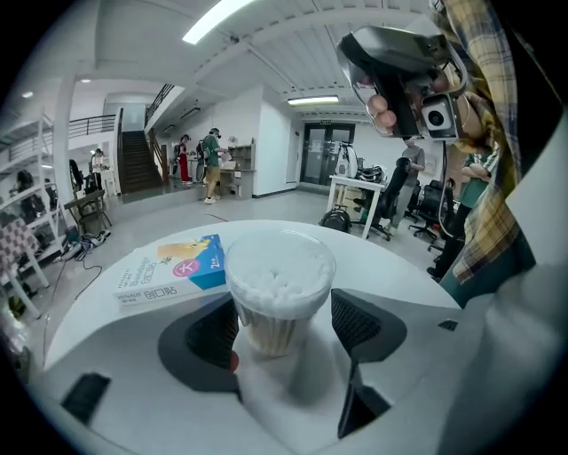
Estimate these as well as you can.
Q1. What depth does the camera see pixel (201, 199) at? A rough figure will do.
A1. around 2.9 m

Q2. Distance of pixel (255, 178) relative to pixel (232, 235)? A rough figure will do.
A2. around 3.3 m

Q3. How far does pixel (255, 178) lie from the point of view of this shot? A rough figure will do.
A3. around 3.2 m

Q4. Taking pixel (242, 182) as the reference, how far behind it is pixel (181, 126) in depth? A rough figure will do.
A4. around 0.8 m

Q5. Measure how far pixel (181, 126) and pixel (248, 123) are from each other. A rough figure will do.
A5. around 3.7 m

